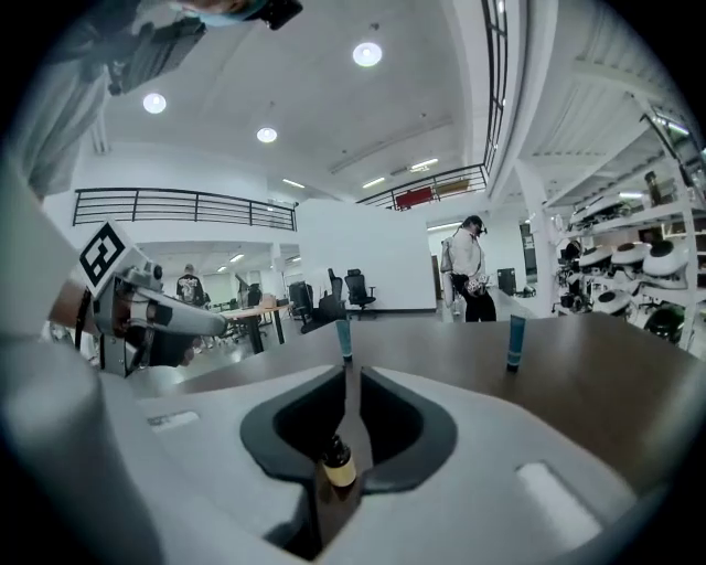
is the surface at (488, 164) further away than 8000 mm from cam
No
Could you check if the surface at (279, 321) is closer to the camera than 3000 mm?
Yes
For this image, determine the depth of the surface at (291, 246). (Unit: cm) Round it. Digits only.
538
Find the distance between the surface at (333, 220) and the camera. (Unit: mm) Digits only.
4299
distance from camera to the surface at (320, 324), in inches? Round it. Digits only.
81
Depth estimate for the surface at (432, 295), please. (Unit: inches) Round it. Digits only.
132
